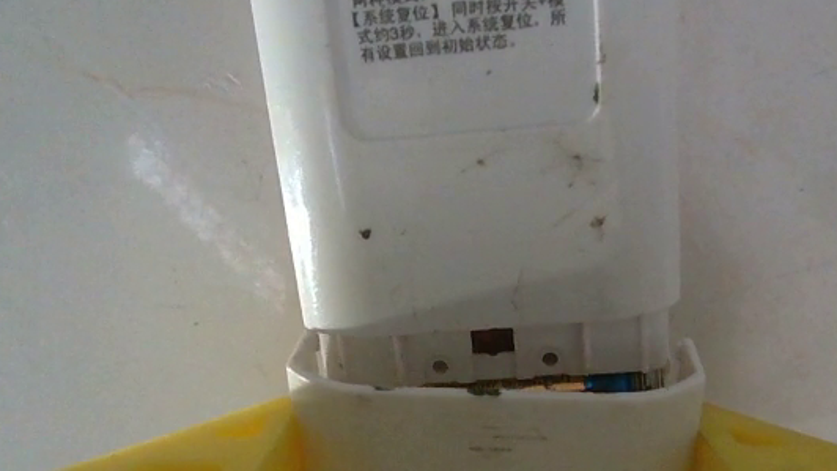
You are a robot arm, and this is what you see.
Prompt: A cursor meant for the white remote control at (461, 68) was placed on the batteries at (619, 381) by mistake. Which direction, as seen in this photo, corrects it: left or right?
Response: left

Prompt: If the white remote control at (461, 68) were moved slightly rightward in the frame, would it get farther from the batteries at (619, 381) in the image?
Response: no

